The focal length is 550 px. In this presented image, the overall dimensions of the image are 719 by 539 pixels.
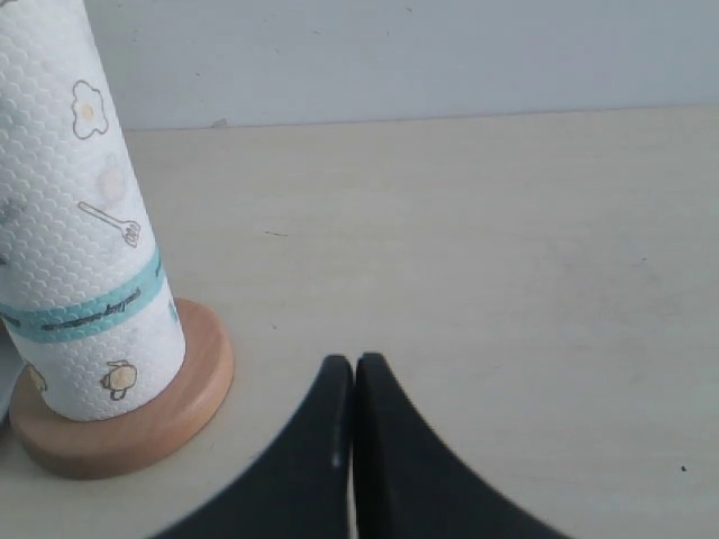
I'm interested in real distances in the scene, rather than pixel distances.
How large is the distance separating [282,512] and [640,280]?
0.397 metres

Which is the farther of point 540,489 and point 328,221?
point 328,221

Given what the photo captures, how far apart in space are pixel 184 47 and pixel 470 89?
32.7 centimetres

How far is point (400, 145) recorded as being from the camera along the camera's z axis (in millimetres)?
611

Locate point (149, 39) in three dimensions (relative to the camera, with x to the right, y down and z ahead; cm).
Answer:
(-23.3, -23.2, 62.7)

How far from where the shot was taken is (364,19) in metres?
0.599

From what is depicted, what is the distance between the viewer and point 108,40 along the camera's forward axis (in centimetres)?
63.1

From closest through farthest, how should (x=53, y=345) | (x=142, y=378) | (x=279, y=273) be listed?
(x=53, y=345) → (x=142, y=378) → (x=279, y=273)

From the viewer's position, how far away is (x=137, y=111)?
2.233 feet

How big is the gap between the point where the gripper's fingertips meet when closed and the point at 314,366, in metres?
0.240

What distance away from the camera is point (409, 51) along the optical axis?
0.615m

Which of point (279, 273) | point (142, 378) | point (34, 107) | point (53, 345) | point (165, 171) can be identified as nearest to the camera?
point (34, 107)

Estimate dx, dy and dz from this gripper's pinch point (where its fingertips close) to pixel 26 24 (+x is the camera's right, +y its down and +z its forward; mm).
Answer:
(-116, -110, 77)

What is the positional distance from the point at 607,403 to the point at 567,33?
1.405 ft

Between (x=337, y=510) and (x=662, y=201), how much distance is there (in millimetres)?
497

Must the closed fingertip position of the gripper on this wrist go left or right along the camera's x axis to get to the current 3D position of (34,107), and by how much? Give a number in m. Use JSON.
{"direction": "left", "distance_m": 0.120}

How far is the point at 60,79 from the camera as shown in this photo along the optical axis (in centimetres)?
21.1

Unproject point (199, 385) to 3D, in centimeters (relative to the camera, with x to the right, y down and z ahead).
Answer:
(-9.2, 8.1, 32.1)

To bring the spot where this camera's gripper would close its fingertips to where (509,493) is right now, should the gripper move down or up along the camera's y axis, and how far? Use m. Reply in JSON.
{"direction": "down", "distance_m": 0.091}

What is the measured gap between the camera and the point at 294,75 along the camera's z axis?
0.640 m

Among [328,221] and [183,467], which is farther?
[328,221]

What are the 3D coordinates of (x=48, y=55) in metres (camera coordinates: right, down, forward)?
(-0.114, -0.070, 0.206)

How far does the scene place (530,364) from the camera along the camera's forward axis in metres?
0.343

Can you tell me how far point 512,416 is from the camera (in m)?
0.314

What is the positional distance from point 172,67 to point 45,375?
0.458 meters
